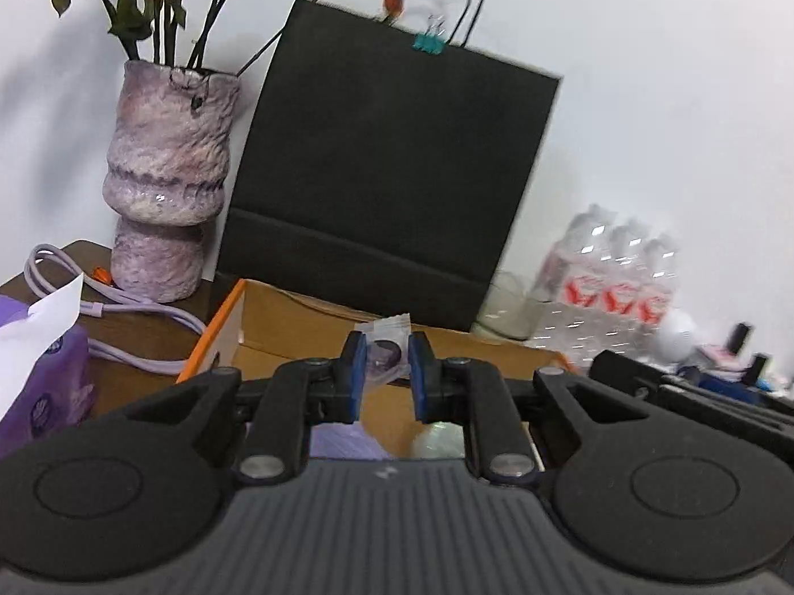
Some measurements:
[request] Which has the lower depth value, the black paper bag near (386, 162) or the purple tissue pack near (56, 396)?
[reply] The purple tissue pack.
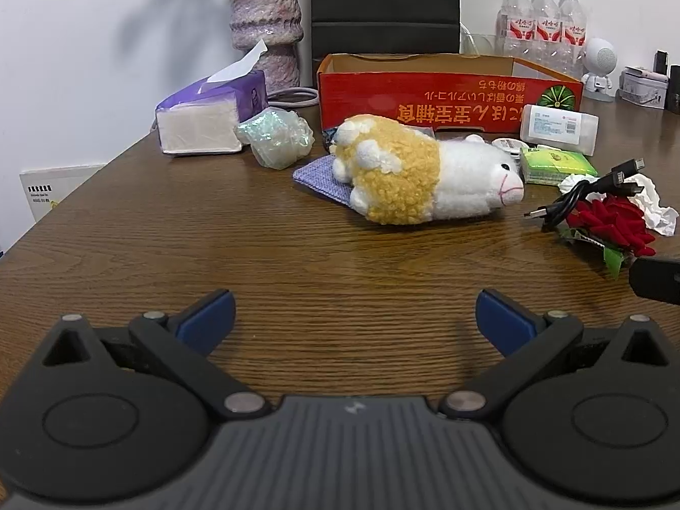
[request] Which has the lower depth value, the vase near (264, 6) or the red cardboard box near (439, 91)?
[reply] The red cardboard box.
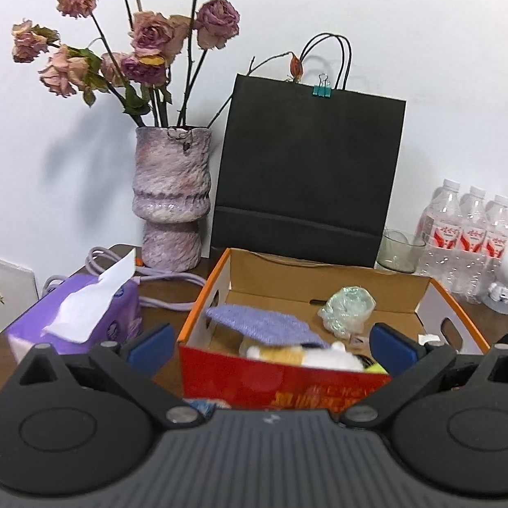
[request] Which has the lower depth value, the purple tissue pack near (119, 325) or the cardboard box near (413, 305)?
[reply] The purple tissue pack.
